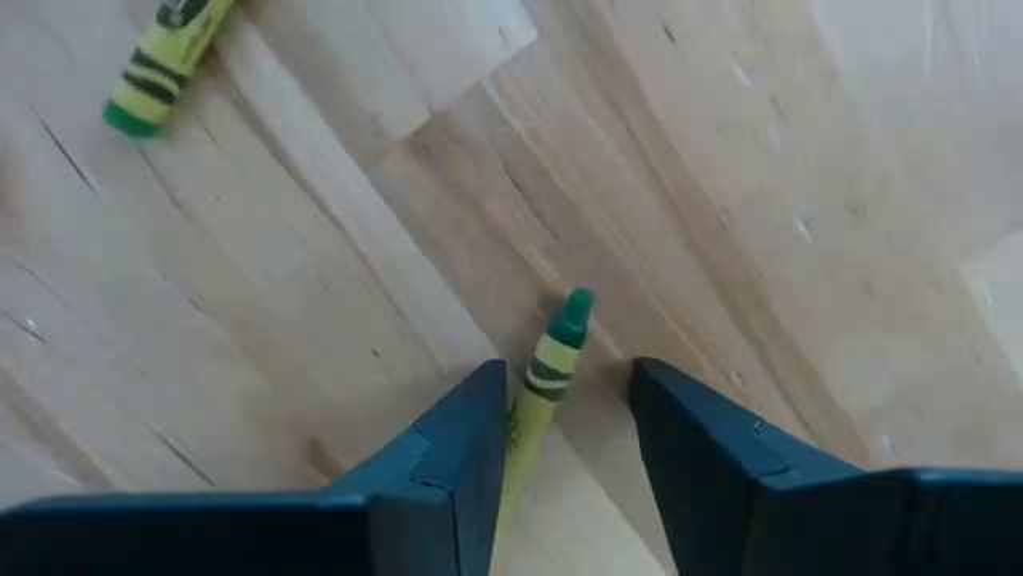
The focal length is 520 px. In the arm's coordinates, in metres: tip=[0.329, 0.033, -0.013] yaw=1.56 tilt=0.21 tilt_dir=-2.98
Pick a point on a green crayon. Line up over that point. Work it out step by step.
Green crayon: pixel (550, 367)
Going straight down, the gripper lands at: (567, 378)
Offset right in the image ≈ -0.004 m
Offset up in the image ≈ 0.005 m
Image right, in the arm's axes = (cos(yaw), sin(yaw)) = (cos(1.56), sin(1.56)) = (0.011, 1.000)
Image up, in the arm's axes = (-sin(yaw), cos(yaw)) = (-1.000, 0.011)
Move = offset right · image right + offset up · image up = -0.004 · (0.011, 1.000) + 0.005 · (-1.000, 0.011) = (-0.005, -0.004) m
Target = tip + move = (0.329, 0.033) + (-0.005, -0.004) = (0.324, 0.029) m
Distance to move = √((-0.005)² + (-0.004)²) = 0.006 m
Lined up before the move (within 0.02 m)? 0.006 < 0.02, so yes
